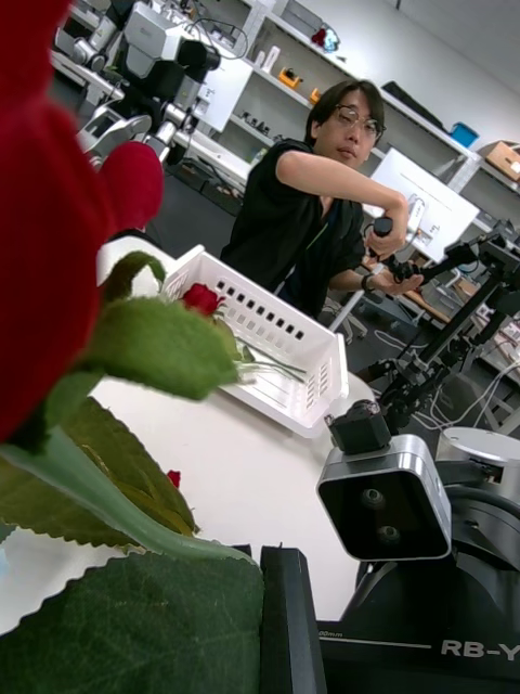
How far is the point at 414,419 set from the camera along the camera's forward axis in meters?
3.047

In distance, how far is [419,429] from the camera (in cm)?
294.9

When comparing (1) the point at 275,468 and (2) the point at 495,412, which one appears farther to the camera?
(2) the point at 495,412

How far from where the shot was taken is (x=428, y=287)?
296.0cm

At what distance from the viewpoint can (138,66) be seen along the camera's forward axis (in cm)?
182.4

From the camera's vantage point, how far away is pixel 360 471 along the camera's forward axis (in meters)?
0.153

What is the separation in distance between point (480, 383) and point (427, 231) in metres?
2.001

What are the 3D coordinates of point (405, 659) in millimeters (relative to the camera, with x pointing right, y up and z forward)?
(51, -107, 144)

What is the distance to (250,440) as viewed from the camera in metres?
0.669

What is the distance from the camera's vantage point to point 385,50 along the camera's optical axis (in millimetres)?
4262

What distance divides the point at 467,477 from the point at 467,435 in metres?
0.062

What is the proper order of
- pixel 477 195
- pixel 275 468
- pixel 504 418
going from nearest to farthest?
pixel 275 468 < pixel 504 418 < pixel 477 195

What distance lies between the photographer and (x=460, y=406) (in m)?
3.674

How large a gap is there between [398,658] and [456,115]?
5.470 meters

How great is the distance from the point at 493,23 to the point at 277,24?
2082 mm

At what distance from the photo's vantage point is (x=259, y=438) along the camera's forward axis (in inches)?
27.02

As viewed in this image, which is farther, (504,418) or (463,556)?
(504,418)

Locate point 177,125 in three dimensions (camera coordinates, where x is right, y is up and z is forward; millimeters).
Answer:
(-384, 1059, 2013)

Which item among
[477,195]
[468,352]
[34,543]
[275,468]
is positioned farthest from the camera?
[477,195]

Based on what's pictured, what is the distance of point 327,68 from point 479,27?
1491mm

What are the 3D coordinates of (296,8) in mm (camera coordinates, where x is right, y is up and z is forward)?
(374, 3291, 4072)

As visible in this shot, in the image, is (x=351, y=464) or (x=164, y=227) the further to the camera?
(x=164, y=227)

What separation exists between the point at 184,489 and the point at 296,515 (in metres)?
0.170
